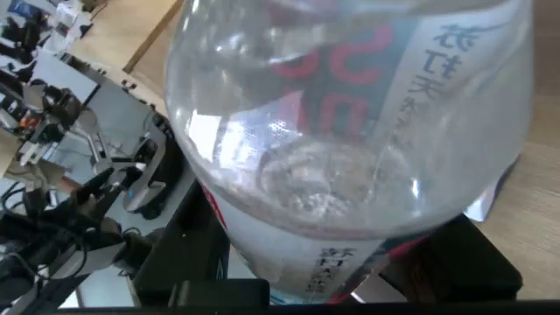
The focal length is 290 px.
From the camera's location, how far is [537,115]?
0.374 metres

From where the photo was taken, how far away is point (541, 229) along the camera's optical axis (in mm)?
318

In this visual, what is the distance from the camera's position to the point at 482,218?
0.326 m

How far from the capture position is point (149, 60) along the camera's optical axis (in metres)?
0.693

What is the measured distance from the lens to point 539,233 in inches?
12.48

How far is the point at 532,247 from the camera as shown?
315 millimetres

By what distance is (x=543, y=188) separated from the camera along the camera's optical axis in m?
0.334

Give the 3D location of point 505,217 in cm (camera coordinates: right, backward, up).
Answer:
(27.0, -34.1, -7.4)

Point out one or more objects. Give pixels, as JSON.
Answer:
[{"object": "bottle", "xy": [351, 150]}]

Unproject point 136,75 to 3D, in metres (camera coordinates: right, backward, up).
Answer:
(-0.348, -0.687, 0.193)

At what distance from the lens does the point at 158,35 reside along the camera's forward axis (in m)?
0.687
